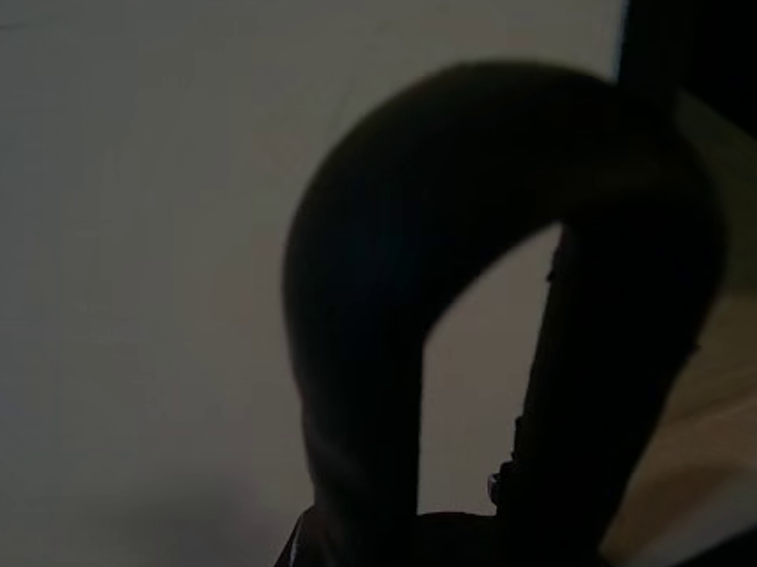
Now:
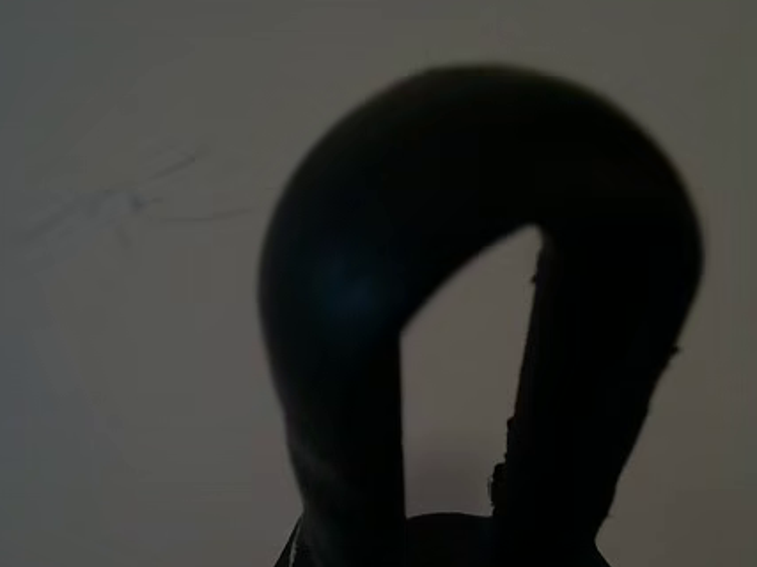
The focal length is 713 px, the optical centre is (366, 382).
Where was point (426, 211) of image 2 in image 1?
on the gripper
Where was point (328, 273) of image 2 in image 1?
on the gripper
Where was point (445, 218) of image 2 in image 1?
on the gripper
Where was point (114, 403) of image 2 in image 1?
out of view
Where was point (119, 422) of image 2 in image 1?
out of view
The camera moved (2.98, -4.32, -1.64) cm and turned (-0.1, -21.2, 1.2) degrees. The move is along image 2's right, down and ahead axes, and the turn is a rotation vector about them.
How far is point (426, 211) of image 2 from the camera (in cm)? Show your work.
Match in image 1: it moves with the camera, so can't triangulate
Depth by eye ≈ 4.3 cm
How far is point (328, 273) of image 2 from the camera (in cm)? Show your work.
Match in image 1: it moves with the camera, so can't triangulate
Depth by eye ≈ 4.7 cm
